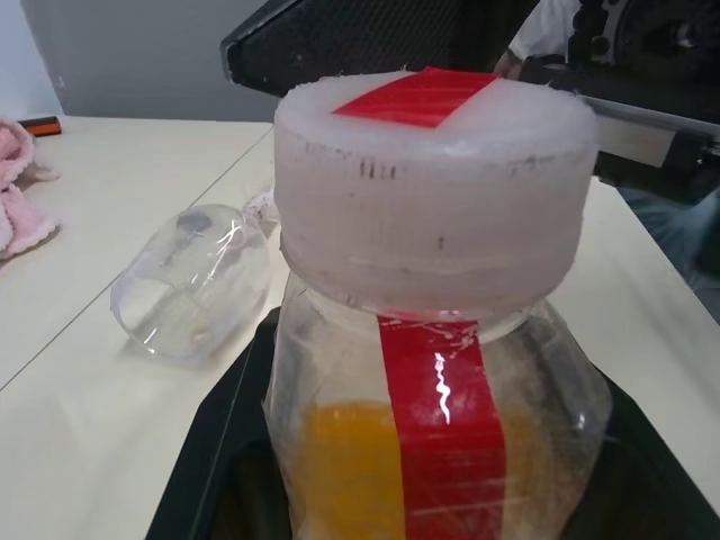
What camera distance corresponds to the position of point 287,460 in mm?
60

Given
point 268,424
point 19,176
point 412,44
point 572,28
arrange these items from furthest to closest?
point 19,176 > point 572,28 > point 412,44 > point 268,424

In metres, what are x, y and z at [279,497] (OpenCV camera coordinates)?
(-0.012, 0.032, 0.062)

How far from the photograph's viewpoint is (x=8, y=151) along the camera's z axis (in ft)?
1.460

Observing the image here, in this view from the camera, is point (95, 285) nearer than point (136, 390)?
No

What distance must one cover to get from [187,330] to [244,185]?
22.5cm

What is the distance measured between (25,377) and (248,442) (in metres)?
0.255

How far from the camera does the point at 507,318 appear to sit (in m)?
0.061

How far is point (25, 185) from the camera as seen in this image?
0.464 metres

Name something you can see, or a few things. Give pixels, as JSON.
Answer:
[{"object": "drink", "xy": [336, 461]}, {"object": "wine glass", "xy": [190, 286]}]

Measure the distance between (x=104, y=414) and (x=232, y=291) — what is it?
9.2 centimetres

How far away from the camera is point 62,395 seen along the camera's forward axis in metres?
0.232

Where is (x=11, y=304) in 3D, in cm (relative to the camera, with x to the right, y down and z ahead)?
(-23.9, 2.3, 29.6)

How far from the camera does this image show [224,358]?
9.83 inches

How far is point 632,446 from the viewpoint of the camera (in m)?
0.061

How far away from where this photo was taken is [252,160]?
1.668 feet

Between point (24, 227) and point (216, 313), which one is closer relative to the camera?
point (216, 313)
